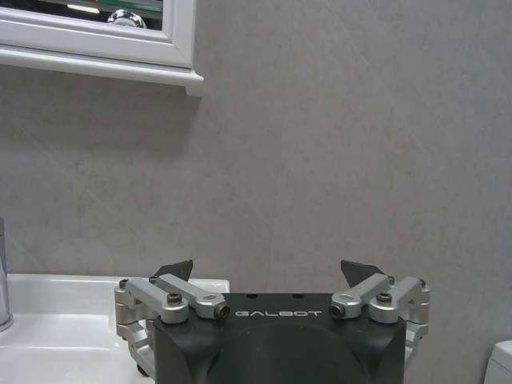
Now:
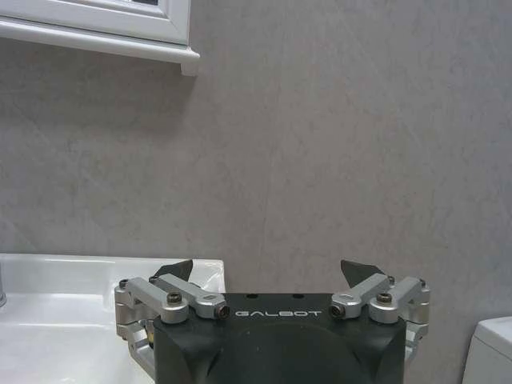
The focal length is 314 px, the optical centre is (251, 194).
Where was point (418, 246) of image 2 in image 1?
[430, 264]
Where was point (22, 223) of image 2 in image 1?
[30, 243]
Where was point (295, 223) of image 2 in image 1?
[302, 242]
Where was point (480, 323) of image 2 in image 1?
[497, 345]
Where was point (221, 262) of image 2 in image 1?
[227, 282]
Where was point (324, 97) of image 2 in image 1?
[330, 114]
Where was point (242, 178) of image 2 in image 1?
[248, 196]
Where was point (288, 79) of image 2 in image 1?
[294, 98]
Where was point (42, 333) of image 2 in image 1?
[47, 356]
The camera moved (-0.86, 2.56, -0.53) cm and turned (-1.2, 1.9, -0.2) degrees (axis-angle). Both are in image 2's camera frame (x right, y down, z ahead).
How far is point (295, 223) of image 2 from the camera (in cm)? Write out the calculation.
Match in image 1: (302, 242)
Lens distortion: small
Without the rotation = (302, 242) rotated by (1.2, -1.9, 0.2) degrees = (291, 235)
Parallax in y = 235 - 223 = 12 px
Pixels from centre = 235 - 194 = 41 px
Depth = (focal length * move down - pixels from centre * move ahead) / parallax = (314 * 2.56 - 41 * (-0.53)) / 12 = (803.84 - (-21.73)) / 12 = 825.57 / 12 = 68.8 cm
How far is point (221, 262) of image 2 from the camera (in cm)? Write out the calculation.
Match in image 1: (227, 282)
Lens distortion: small
Without the rotation = (227, 282) rotated by (1.2, -1.9, 0.2) degrees = (216, 275)
Parallax in y = 275 - 262 = 13 px
Pixels from centre = 275 - 194 = 81 px
Depth = (focal length * move down - pixels from centre * move ahead) / parallax = (314 * 2.56 - 81 * (-0.53)) / 13 = (803.84 - (-42.93)) / 13 = 846.77 / 13 = 65.1 cm
